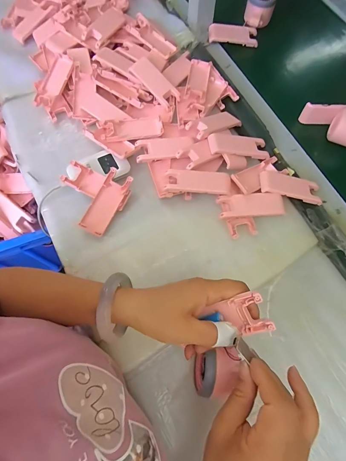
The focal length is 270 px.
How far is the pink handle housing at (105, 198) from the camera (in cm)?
42.4
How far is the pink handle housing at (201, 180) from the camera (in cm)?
42.7
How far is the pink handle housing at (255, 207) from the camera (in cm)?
42.1
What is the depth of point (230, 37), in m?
0.559
